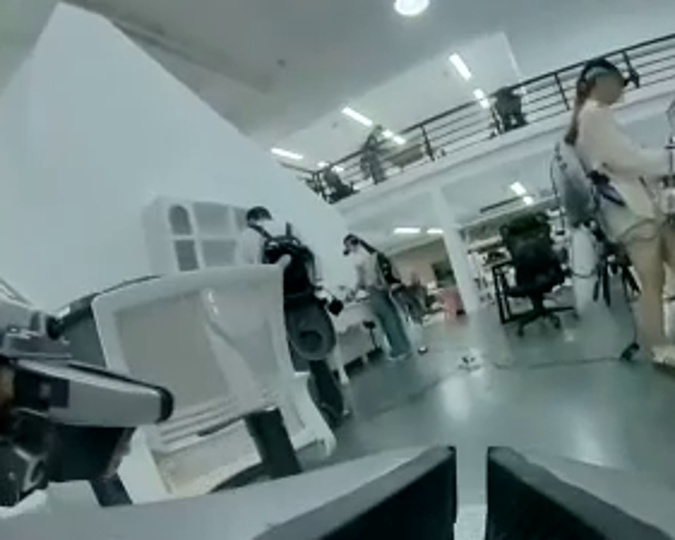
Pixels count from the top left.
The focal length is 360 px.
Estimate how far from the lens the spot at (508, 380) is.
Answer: Maybe 7 feet.
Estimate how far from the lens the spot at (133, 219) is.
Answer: Maybe 10 feet.
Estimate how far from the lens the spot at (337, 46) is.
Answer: Maybe 21 feet.
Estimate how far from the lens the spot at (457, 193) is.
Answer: Maybe 22 feet.
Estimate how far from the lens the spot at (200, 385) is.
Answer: Maybe 3 feet.
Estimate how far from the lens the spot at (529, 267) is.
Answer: Maybe 11 feet.
